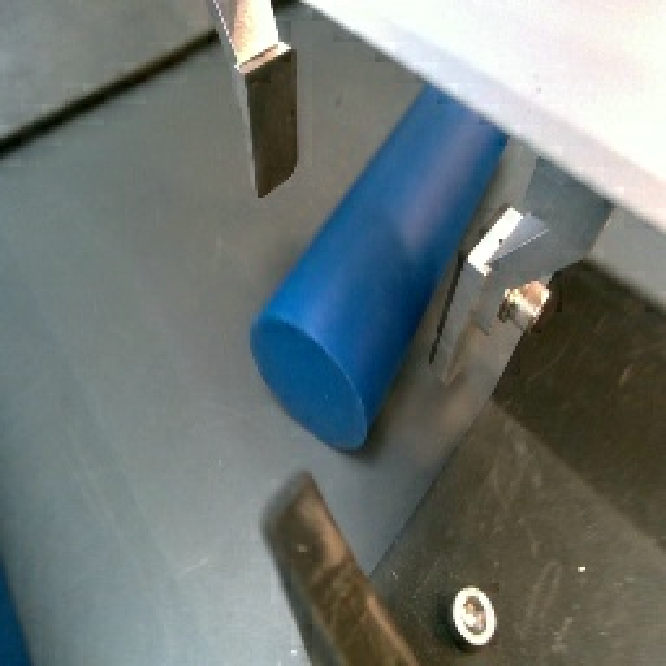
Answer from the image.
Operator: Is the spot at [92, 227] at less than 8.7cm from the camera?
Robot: No
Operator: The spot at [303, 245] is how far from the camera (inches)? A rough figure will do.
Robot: 7in
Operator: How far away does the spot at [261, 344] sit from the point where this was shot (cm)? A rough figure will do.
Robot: 12cm
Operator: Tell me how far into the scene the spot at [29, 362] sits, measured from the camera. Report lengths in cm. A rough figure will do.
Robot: 15cm
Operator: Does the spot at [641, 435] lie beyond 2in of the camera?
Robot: Yes
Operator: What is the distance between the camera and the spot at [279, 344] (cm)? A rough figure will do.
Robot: 11cm
